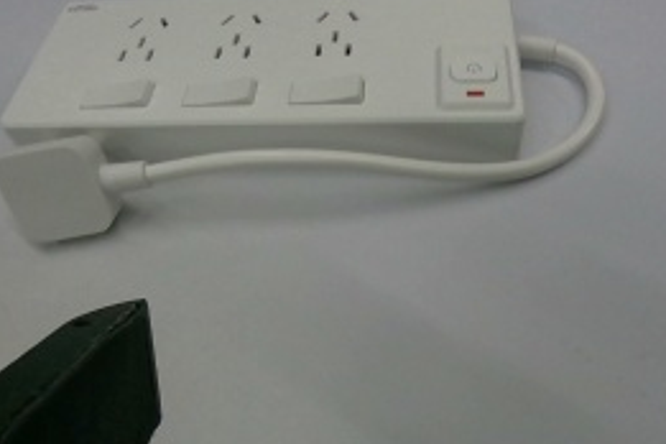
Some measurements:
Question: If arms enter from the left and right edges of the photo and the nearer arm always does the grasp, should the left arm take the plug?
(1) yes
(2) no
Answer: 1

Question: If the white power strip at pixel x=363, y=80 were pushed directly away from the plug, would it move to the right or left in the image?
(1) left
(2) right
Answer: 2

